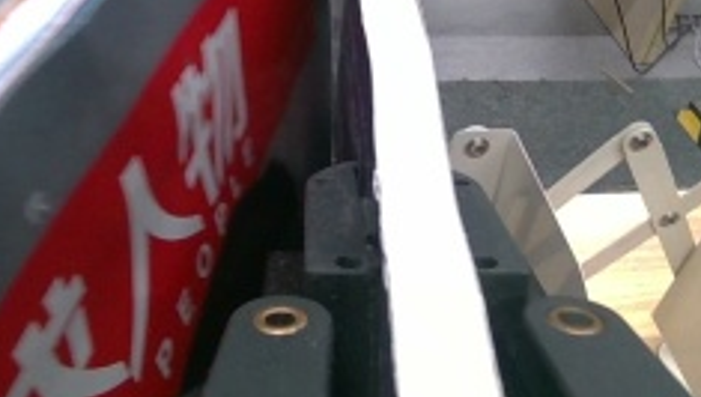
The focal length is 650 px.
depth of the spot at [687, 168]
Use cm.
145 cm

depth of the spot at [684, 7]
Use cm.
180 cm

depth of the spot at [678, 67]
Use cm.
172 cm

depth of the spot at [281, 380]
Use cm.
6 cm

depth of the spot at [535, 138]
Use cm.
148 cm

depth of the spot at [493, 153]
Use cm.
25 cm

